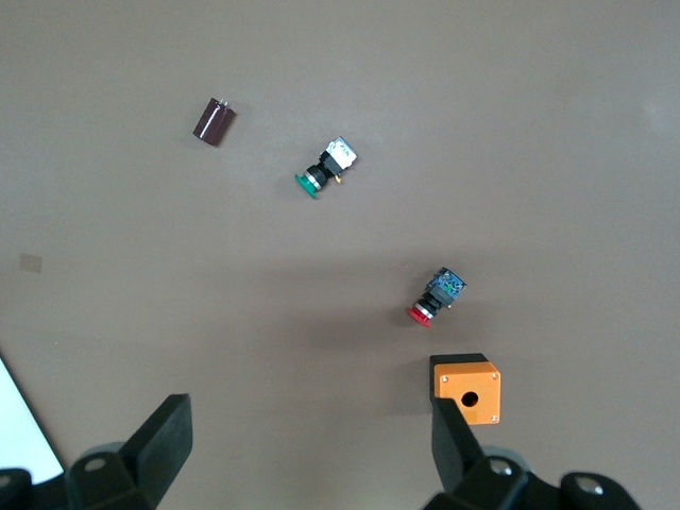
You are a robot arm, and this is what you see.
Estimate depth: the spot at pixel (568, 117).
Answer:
52.3 cm
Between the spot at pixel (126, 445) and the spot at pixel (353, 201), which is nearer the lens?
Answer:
the spot at pixel (126, 445)
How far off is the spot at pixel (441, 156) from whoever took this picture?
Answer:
53.1 cm
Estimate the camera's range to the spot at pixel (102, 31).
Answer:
50.6 cm
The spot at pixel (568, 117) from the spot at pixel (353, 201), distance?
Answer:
29.7 cm
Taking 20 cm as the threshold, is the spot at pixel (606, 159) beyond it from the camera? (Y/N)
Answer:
Y
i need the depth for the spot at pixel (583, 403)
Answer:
58.7 cm
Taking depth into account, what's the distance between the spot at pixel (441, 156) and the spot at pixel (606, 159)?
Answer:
21.6 cm
